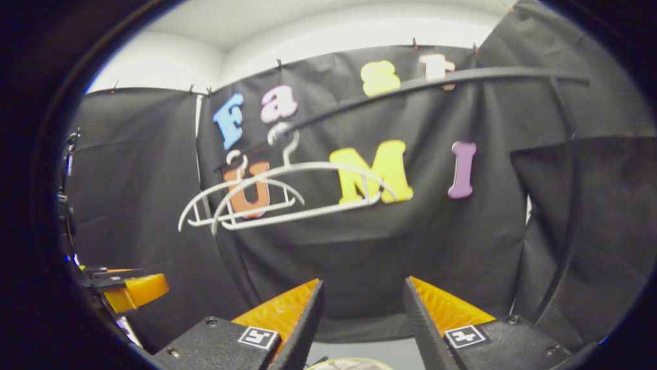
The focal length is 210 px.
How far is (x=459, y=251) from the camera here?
2.943ft

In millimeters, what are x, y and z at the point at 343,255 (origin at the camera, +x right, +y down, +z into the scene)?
(72, 409, 1001)

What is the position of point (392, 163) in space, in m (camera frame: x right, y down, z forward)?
(0.300, -0.119, 0.935)

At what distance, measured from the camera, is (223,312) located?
918 mm

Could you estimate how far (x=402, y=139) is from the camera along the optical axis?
93.4cm

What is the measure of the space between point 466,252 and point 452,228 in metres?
0.19

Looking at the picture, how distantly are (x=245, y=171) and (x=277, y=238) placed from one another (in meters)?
0.43

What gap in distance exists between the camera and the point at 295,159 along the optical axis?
3.259 feet

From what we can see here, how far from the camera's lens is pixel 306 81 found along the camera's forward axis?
102.0 centimetres

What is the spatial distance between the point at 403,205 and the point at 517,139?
0.73 metres

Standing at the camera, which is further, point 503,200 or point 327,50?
point 327,50

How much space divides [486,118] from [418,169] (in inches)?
21.99

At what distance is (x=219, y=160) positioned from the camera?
41.49 inches

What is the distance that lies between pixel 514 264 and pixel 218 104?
2.12 m

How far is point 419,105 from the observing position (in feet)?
3.01

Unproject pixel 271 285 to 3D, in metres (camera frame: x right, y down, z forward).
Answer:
(-0.365, 0.662, 1.055)

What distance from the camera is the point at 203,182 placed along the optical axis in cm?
103.0

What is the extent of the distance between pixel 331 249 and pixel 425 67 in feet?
4.21

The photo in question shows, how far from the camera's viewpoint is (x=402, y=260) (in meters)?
0.95

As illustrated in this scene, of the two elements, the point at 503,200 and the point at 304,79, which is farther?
the point at 304,79
